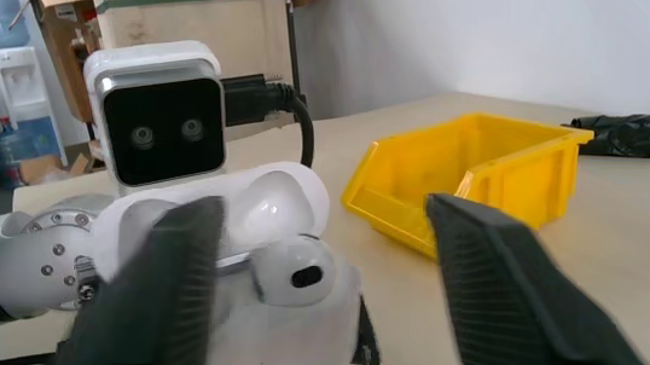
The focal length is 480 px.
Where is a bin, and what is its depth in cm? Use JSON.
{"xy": [509, 164], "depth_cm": 34.9}
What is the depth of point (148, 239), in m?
0.078
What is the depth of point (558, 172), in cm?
39.1
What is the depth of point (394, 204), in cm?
39.5
